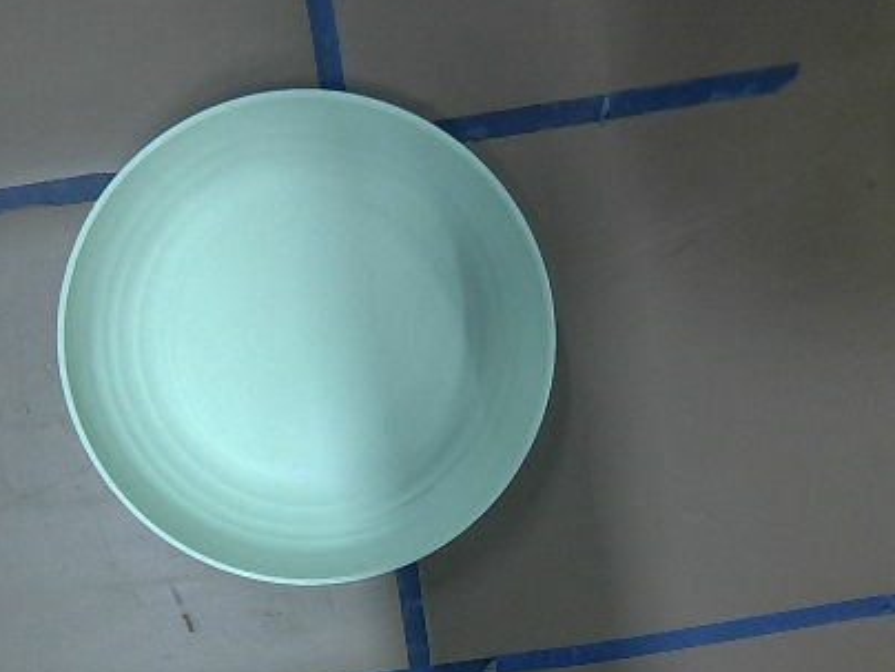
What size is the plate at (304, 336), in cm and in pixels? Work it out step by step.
Real span ≈ 20.0 cm
Edge pixels: (58, 337), (557, 337)
Apparent span = 557 - 58 = 499 px
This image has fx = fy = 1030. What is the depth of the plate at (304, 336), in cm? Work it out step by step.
Distance = focal length * real span / apparent span = 1030 * 20.0 / 499 = 41.3 cm
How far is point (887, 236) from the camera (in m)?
0.434
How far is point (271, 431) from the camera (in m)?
0.443
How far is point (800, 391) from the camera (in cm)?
45.1
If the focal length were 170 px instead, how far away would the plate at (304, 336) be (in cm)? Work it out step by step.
Distance = focal length * real span / apparent span = 170 * 20.0 / 499 = 6.8 cm
